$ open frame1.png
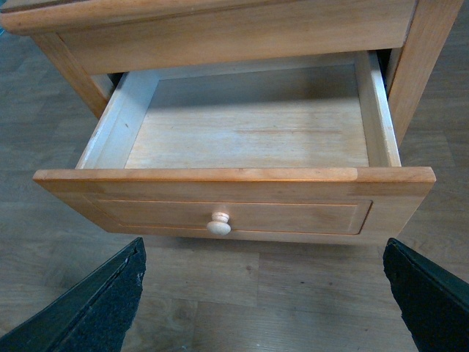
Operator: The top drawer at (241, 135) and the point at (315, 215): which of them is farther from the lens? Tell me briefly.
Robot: The top drawer at (241, 135), it's more distant.
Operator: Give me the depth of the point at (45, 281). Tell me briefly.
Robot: 27.2 in, roughly.
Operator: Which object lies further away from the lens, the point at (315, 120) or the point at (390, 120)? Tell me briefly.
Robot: The farther one is the point at (315, 120).
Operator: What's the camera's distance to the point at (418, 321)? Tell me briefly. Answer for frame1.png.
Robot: About 3.3 in from the camera.
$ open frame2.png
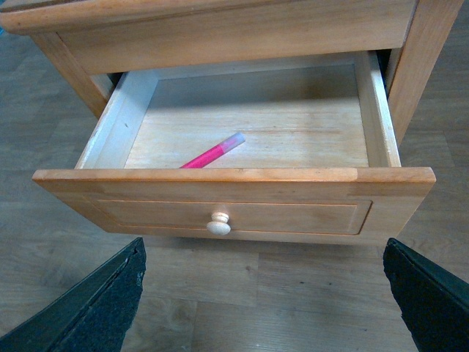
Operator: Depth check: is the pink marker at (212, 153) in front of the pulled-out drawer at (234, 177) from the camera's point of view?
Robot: No.
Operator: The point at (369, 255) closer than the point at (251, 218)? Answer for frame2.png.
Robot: No.
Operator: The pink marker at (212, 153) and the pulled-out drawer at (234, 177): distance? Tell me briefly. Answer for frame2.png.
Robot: Somewhere around 6.0 in.
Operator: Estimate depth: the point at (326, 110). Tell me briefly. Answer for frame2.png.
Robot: Estimated at 16.0 in.
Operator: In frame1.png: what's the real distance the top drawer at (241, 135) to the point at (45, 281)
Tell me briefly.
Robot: Around 24.4 in, point to point.
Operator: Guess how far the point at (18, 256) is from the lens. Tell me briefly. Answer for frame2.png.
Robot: The point at (18, 256) sits about 29.2 in away.
